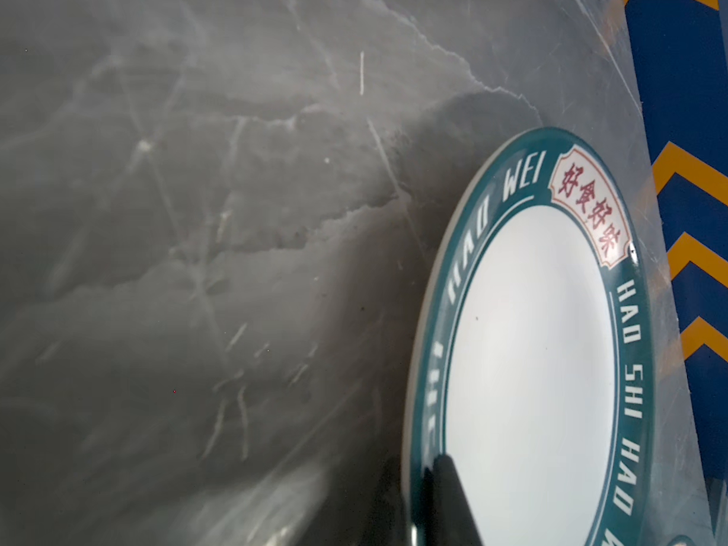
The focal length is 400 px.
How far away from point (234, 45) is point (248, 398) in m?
0.068

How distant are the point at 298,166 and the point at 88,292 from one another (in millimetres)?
45

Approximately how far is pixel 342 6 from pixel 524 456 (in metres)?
0.143

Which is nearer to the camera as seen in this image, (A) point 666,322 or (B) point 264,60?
(B) point 264,60

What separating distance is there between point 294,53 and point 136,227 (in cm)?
5.1

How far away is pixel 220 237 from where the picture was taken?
0.274 feet

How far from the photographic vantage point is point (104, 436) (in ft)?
0.235

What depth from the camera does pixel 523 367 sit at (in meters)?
0.137

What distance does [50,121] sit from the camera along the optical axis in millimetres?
69

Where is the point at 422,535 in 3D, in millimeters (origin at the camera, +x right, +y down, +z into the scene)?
(11, 43, 72)

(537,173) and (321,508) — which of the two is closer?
(321,508)

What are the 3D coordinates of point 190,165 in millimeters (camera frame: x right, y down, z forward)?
(-32, -20, 81)

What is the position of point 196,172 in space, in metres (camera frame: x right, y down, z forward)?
(-0.031, -0.018, 0.081)

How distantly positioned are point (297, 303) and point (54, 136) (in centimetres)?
4.9

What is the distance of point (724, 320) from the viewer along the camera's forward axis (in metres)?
0.342

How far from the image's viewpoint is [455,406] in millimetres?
113

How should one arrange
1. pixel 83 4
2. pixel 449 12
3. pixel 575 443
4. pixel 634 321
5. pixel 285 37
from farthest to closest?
pixel 634 321 → pixel 575 443 → pixel 449 12 → pixel 285 37 → pixel 83 4

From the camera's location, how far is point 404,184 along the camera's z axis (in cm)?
11.4

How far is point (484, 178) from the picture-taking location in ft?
0.347

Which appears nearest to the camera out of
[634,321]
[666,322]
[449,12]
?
[449,12]

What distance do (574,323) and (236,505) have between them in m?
0.141

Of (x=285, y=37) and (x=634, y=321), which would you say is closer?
(x=285, y=37)

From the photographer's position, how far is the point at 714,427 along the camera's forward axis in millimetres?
378
